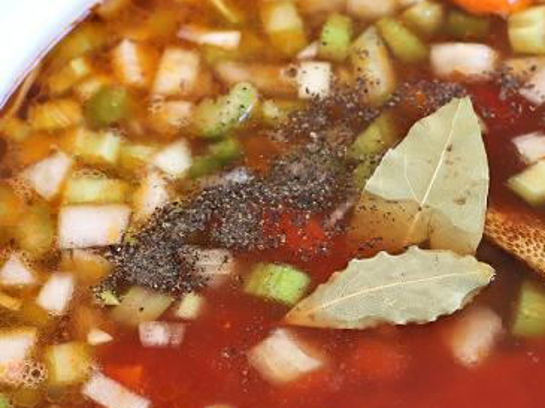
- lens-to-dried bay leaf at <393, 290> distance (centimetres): 46
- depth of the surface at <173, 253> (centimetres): 48
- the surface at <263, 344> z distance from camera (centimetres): 47
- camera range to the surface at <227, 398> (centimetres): 46
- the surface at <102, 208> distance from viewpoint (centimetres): 49
